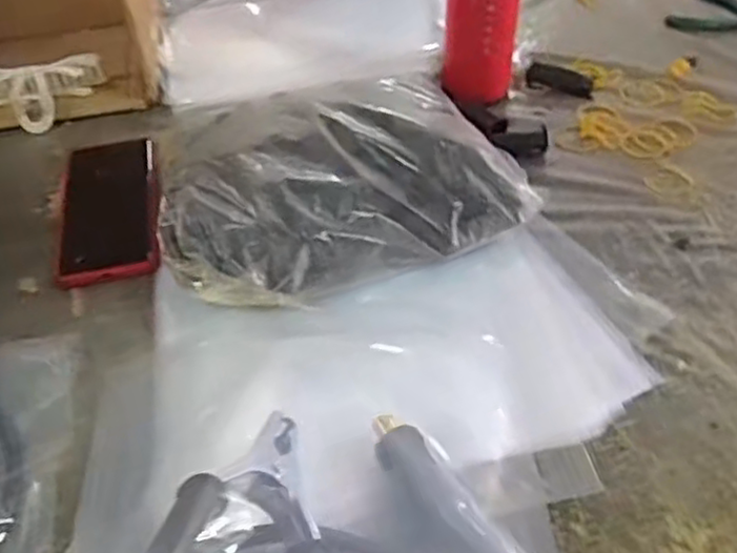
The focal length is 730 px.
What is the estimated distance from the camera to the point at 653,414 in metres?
0.45

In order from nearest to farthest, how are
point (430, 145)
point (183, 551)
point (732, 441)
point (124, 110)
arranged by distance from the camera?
point (183, 551), point (732, 441), point (430, 145), point (124, 110)

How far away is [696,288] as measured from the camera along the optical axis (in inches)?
20.65

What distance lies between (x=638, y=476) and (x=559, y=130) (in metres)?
0.34

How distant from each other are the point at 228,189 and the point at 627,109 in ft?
1.26

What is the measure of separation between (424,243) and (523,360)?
0.362 ft

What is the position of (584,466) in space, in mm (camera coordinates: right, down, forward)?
(125, 110, 426)

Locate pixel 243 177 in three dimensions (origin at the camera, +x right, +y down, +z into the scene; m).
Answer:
(-0.091, -0.071, 0.529)

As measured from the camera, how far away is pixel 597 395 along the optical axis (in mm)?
458

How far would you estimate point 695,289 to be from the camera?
0.52 m

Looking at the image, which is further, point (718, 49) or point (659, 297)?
point (718, 49)

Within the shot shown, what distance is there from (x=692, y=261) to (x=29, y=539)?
47.5 centimetres

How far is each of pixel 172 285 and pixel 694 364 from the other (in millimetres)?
359

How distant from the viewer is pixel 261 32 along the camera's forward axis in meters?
0.77

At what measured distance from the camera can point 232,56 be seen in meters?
0.75

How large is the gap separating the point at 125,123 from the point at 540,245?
41.2 cm

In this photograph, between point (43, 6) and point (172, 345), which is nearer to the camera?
point (172, 345)

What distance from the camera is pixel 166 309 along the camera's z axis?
51.2cm

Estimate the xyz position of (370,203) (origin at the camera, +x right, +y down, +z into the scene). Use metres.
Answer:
(0.001, -0.052, 0.521)

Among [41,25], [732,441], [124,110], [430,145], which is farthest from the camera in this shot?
[41,25]

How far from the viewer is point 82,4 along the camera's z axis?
2.556 ft

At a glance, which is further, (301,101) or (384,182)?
(301,101)

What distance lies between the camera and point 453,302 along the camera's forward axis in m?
0.51
